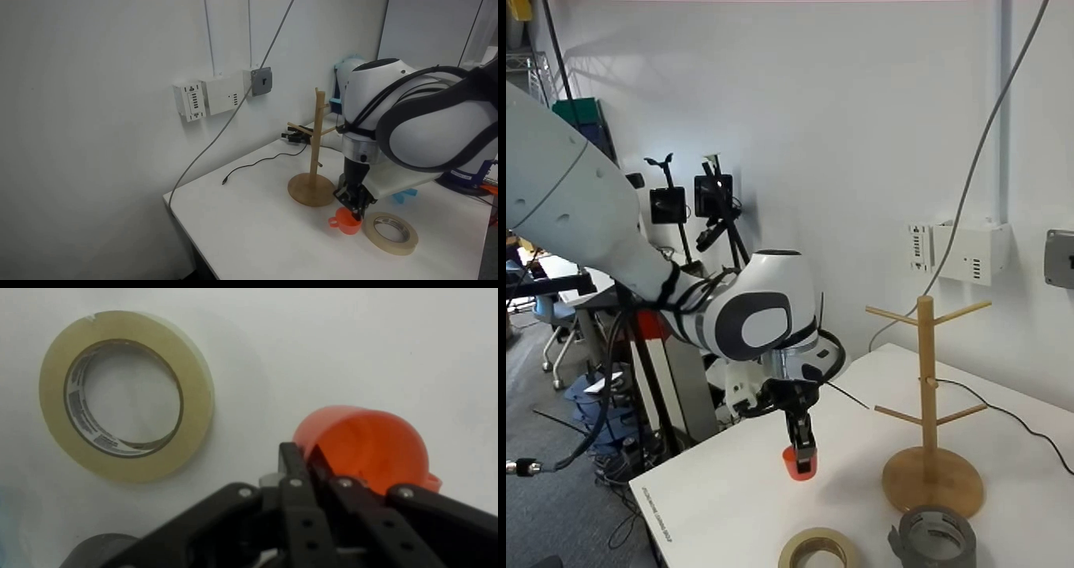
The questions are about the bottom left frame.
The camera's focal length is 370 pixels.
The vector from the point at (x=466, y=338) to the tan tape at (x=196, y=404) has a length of 0.18m.
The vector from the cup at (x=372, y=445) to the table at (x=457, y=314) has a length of 0.11m.
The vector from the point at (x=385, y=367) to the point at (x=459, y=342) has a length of 0.05m.
